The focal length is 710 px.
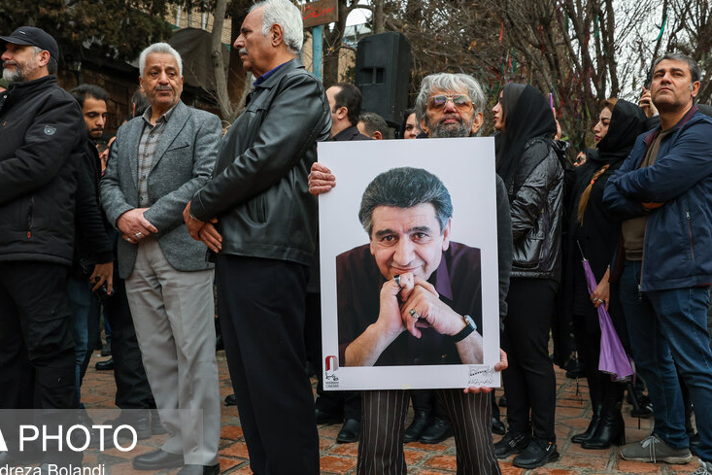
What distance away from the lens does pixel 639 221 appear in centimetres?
386

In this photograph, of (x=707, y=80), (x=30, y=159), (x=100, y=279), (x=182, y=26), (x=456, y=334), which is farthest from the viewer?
(x=182, y=26)

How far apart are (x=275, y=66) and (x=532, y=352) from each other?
2.08 metres

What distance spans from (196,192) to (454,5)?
973 cm

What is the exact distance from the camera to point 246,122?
10.2 feet

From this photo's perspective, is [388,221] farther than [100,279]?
No

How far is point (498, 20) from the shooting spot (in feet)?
36.9

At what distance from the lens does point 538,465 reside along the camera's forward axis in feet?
12.7

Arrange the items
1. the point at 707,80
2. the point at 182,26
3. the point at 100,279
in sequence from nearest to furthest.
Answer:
the point at 100,279 < the point at 707,80 < the point at 182,26

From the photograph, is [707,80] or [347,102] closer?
[347,102]

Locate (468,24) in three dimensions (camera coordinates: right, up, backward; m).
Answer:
(1.85, 3.49, -11.81)

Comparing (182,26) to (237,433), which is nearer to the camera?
(237,433)

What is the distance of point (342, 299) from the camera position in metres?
2.59

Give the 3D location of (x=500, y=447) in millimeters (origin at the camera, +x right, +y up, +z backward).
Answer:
(844, -1225, -4096)

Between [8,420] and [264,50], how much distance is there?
231 cm

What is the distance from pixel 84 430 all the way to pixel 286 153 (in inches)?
76.6

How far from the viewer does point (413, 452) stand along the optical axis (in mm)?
4172

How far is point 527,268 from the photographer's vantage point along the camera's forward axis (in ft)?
12.8

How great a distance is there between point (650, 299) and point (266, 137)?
2196 mm

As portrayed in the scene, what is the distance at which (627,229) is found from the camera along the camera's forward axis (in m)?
3.91

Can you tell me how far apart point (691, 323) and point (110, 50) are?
12.7 m

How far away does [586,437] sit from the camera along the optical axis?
14.3 ft

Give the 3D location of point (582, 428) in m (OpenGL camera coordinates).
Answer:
(1.55, -1.31, -4.82)
